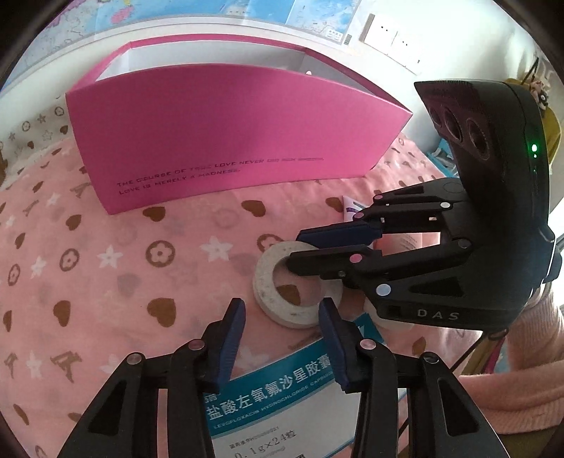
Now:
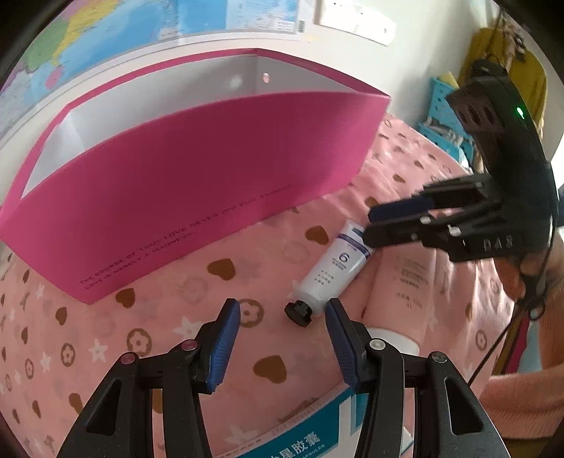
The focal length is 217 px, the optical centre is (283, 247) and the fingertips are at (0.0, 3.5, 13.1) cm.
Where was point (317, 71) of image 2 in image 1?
[353, 79]
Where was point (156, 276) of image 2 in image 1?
[190, 201]
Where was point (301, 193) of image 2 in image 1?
[324, 169]
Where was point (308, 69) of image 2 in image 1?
[346, 75]
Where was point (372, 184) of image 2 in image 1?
[381, 181]
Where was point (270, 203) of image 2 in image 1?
[303, 168]
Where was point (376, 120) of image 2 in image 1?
[395, 130]
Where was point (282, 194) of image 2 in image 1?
[310, 164]
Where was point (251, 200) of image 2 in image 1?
[286, 159]
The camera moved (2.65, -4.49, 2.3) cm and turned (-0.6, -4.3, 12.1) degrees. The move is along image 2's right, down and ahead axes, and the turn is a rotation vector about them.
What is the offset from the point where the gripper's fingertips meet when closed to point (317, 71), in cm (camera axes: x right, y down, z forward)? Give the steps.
Same point in image 1: (353, 79)
Lens distortion: too large to triangulate
Depth ~ 17.8 cm
Right of the camera ~ 3.7 cm
Down from the camera ~ -19.3 cm
From the fingertips = (right, down, depth) - fingertips = (3.7, -19.3, 17.8) - (0.0, 3.5, 13.1) = (3.7, -22.8, 4.7) cm
Between the fingers? no
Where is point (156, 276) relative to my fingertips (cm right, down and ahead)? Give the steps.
Same point in image 1: (190, 201)
Lens distortion: too large to triangulate
Depth ~ 14.1 cm
Right of the camera ~ -9.4 cm
Down from the camera ~ 2.1 cm
From the fingertips = (right, down, depth) - fingertips = (-9.4, 2.1, 14.1) - (0.0, 3.5, 13.1) = (-9.4, -1.4, 1.0) cm
Between the fingers? no
